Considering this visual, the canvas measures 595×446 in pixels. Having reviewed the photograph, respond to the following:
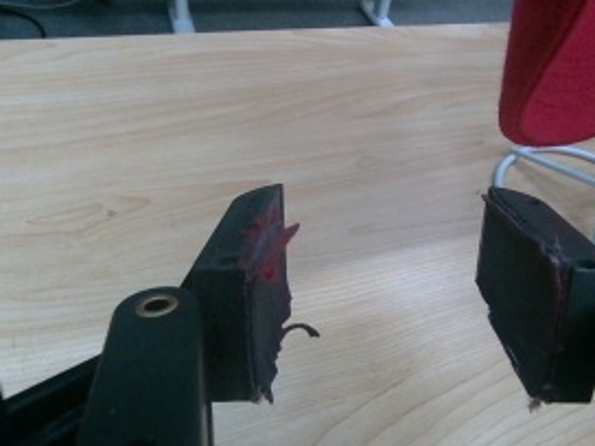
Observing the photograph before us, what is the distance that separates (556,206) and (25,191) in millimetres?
336

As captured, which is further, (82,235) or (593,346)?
(82,235)

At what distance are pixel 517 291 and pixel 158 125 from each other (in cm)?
29.4

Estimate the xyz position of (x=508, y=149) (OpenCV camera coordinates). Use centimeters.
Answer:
(16.5, -5.7, 35.6)

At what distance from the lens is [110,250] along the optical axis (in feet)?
0.850

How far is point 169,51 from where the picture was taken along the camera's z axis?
39.9cm

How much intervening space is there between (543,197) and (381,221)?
0.415 ft

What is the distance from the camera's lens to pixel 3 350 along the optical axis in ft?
0.717

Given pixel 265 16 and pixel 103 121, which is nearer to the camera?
pixel 103 121

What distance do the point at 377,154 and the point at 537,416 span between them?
0.193 metres

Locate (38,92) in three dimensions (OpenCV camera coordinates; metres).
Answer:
(-0.179, -0.091, 0.344)

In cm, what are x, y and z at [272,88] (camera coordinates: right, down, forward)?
(-1.9, -10.7, 37.8)

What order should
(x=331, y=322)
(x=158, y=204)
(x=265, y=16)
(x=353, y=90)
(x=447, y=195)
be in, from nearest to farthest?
(x=331, y=322)
(x=158, y=204)
(x=447, y=195)
(x=353, y=90)
(x=265, y=16)

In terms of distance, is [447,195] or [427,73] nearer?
[447,195]

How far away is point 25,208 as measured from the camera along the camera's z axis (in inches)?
10.76

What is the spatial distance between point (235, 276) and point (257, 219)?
0.057ft

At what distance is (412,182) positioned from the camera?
319 mm

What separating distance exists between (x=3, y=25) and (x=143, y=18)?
1.332ft

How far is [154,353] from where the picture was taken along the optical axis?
64 mm

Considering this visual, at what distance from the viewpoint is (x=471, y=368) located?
0.230 m

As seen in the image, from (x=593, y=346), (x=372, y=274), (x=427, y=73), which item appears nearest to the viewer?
(x=593, y=346)

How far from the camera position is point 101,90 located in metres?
0.353

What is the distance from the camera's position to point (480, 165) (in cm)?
34.0
